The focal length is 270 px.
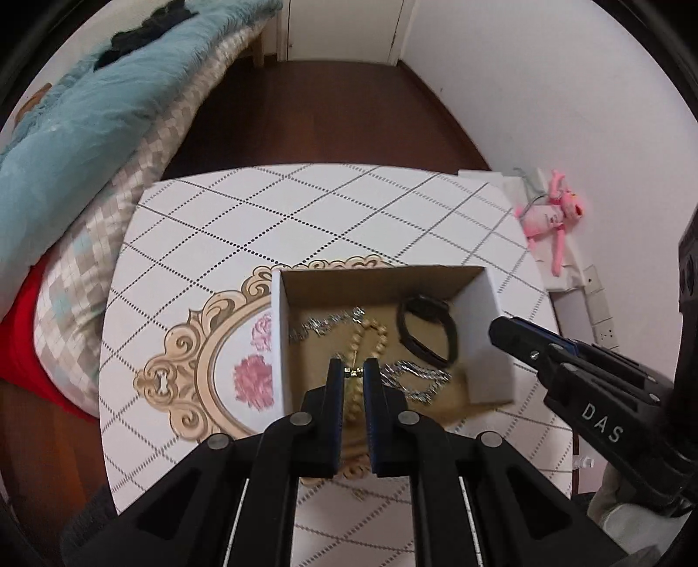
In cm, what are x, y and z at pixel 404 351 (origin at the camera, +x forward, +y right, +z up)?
(24.6, 5.1, -5.2)

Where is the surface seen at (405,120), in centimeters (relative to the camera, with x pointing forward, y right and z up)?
(116.9, 28.9, 92.8)

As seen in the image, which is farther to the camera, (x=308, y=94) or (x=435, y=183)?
(x=308, y=94)

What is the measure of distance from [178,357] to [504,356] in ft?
0.96

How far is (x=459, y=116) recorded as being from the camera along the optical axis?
1091 mm

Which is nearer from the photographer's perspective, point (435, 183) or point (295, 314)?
point (295, 314)

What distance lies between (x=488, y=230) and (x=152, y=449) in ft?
1.56

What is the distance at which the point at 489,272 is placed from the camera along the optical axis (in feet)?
0.69

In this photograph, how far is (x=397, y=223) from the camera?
306 millimetres

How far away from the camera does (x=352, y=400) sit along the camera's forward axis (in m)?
0.22

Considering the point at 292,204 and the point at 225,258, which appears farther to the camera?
the point at 292,204

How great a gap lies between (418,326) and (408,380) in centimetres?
5.5

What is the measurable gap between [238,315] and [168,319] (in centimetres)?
8.0

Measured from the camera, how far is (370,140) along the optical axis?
1.05m

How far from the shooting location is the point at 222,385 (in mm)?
213

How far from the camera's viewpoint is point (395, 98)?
4.161 ft

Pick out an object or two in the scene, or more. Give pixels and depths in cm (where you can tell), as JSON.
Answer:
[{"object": "silver chain", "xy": [325, 325]}, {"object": "white table", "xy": [306, 218], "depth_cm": 29.1}, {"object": "open cardboard box", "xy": [484, 363], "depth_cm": 21.6}, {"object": "black band", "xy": [428, 332]}, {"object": "small gold earring", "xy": [354, 372], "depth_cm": 22.4}]

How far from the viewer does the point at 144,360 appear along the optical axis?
20.6 cm
